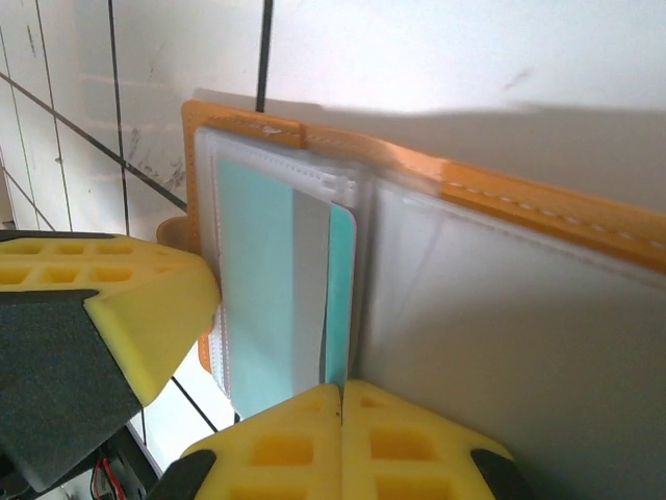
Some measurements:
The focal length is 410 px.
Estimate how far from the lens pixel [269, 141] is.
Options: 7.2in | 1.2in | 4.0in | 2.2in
4.0in
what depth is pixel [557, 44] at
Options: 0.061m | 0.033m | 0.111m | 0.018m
0.061m
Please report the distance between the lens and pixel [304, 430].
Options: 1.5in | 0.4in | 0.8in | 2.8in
2.8in
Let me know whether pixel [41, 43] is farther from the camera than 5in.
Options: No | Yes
Yes
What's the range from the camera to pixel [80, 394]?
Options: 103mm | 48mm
103mm
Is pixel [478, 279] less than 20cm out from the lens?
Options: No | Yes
Yes
